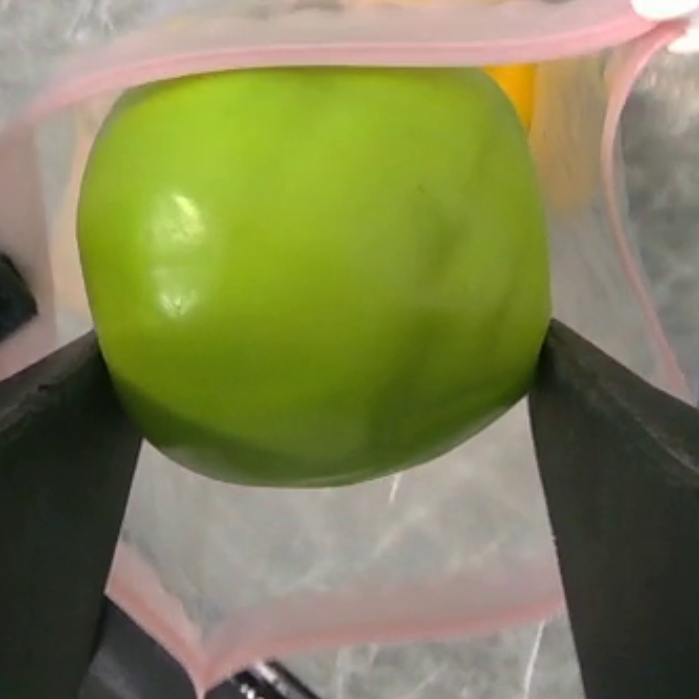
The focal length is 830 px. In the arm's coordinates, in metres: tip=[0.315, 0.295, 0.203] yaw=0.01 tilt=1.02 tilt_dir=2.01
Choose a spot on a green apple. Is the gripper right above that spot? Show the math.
Green apple: pixel (313, 244)
Going straight down, the gripper lands at: (644, 290)
Gap right in the image ≈ 0.024 m, ignoring height (the point only appears left of the landing spot because of the viewpoint)
Gap up in the image ≈ 0.017 m
Image right, in the arm's axes = (cos(yaw), sin(yaw)) = (cos(0.01), sin(0.01)) = (1.000, 0.010)
Image up, in the arm's axes = (-sin(yaw), cos(yaw)) = (-0.010, 1.000)
Move = gap right × image right + gap up × image up = 0.024 × (1.000, 0.010) + 0.017 × (-0.010, 1.000) = (0.024, 0.017) m
Target = tip + move = (0.315, 0.295) + (0.024, 0.017) = (0.339, 0.312) m
Length of the move = √(0.024² + 0.017²) = 0.029 m
Lined up (within 0.02 m)? 0.029 ≥ 0.02, so no
